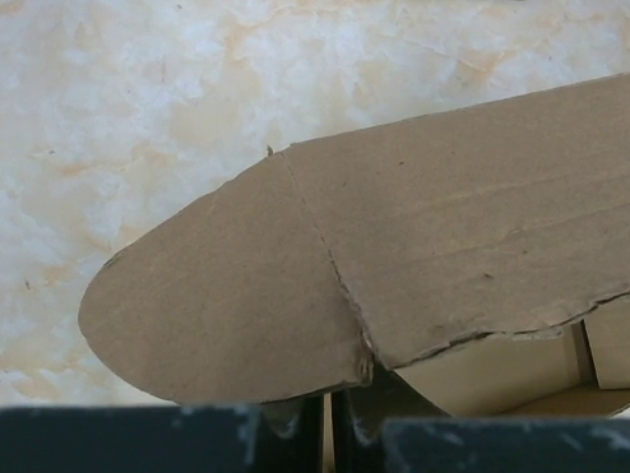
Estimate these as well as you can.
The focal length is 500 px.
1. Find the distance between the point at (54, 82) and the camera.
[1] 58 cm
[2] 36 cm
2
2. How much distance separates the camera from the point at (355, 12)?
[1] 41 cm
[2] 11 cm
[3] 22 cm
1
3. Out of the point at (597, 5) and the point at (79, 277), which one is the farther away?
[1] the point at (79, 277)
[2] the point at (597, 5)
2
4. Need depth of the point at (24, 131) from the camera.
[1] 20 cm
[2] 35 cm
2
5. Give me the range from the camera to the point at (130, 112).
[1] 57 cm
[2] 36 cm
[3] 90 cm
2
